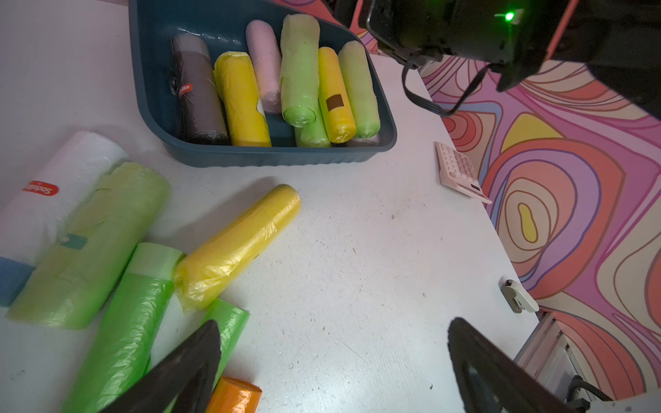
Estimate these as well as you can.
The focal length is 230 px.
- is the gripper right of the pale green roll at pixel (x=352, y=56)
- no
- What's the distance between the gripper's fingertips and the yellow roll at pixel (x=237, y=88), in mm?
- The fingertips are 315 millimeters from the yellow roll at pixel (x=237, y=88).
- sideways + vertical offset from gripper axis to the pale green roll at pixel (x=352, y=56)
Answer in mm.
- The in-plane displacement from the gripper axis to the pale green roll at pixel (x=352, y=56) amounts to 34 millimeters to the right and 117 millimeters up.
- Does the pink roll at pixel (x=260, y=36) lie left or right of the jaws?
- Left!
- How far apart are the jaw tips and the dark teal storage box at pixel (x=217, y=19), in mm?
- That's about 432 millimeters.
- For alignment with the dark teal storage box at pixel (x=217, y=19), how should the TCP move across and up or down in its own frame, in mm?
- Aligning the claw with the dark teal storage box at pixel (x=217, y=19) in the tool frame takes 172 millimeters to the left and 161 millimeters up.
